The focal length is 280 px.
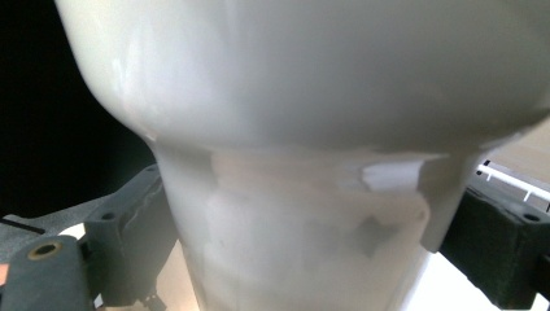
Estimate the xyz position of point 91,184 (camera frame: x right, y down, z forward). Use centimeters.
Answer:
(-83.0, 12.9, 127.3)

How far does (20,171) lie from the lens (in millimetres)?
1109

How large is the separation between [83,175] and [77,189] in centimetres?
7.7

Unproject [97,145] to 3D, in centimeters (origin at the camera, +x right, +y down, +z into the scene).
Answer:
(-76.6, -4.6, 121.9)

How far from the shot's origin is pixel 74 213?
1.37 meters

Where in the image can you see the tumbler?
(292,195)

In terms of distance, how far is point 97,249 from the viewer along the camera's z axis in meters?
0.07

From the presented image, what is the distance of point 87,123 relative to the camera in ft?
3.81

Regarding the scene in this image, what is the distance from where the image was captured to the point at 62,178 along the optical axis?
1199 millimetres

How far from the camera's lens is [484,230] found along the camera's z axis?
0.07 metres

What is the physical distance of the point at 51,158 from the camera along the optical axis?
114.2cm

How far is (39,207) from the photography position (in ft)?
3.98
